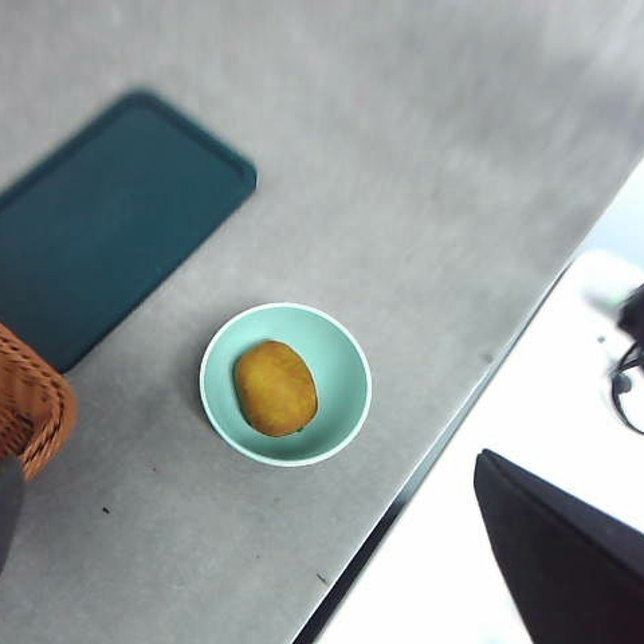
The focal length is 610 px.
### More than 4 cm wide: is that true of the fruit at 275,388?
yes

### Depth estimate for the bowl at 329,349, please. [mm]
I'd say 462 mm.

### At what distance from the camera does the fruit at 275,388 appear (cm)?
Somewhere near 43.8 cm.

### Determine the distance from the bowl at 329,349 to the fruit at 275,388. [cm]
Roughly 5.5 cm.

